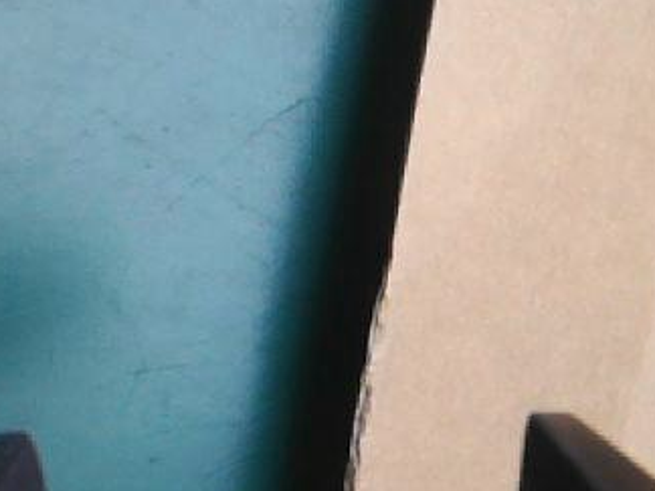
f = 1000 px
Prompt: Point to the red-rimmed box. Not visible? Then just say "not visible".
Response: not visible

Prompt: Is the camera more than 30 centimeters away from the spot at (251,106)? (Y/N)
Response: N

Prompt: How far do you reckon the spot at (322,168) is from the spot at (409,344)?
Response: 4.4 centimeters or so.

Prompt: Point to the box, then give the depth in cm. Not visible? Then just say "not visible".
Response: (585,205), 25.0 centimeters

